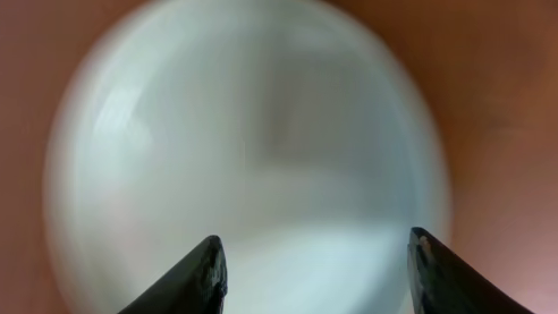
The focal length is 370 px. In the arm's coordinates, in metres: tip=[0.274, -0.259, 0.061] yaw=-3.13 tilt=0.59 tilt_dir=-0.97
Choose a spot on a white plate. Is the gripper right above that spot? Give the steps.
White plate: at (245, 133)
Going straight down, the gripper lands at: (363, 215)
Error right in the image: about -0.059 m
Error up in the image: about 0.037 m
Image right, in the arm's axes = (cos(yaw), sin(yaw)) = (cos(-3.13), sin(-3.13)) = (-1.000, -0.012)
Image up, in the arm's axes = (-sin(yaw), cos(yaw)) = (0.012, -1.000)
Move = error right * image right + error up * image up = -0.059 * (-1.000, -0.012) + 0.037 * (0.012, -1.000) = (0.059, -0.036) m
Target = tip + move = (0.274, -0.259) + (0.059, -0.036) = (0.333, -0.295) m
Length of the move = sqrt(0.059^2 + (-0.036)^2) = 0.069 m
Lined up (within 0.02 m)? 0.069 >= 0.02, so no
